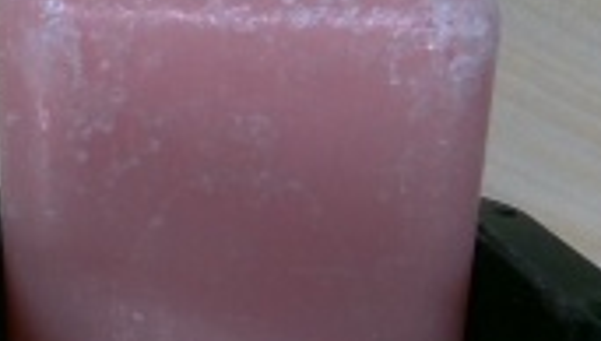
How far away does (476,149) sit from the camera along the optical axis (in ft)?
0.266

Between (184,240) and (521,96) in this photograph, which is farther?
(521,96)

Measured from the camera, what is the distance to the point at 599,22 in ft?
0.523

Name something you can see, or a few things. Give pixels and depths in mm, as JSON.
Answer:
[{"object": "pink soap bar", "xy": [244, 268], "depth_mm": 79}]

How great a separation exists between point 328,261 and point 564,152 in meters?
0.098

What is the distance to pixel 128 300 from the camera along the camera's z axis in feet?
0.257

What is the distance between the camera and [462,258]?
8.4cm

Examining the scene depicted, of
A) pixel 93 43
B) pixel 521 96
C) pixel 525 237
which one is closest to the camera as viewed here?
pixel 93 43

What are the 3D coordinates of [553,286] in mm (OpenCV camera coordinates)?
(24, 12, 80)

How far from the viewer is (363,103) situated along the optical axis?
0.077m

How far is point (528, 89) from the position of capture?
0.161 metres

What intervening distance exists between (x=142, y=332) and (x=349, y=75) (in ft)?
0.111

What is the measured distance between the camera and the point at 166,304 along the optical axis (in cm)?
7.9

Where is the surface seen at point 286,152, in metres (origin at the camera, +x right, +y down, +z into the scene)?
(-0.002, -0.002, 0.077)

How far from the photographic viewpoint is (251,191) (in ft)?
0.254

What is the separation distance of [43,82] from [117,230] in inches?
0.66

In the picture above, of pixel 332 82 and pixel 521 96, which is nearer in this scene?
pixel 332 82
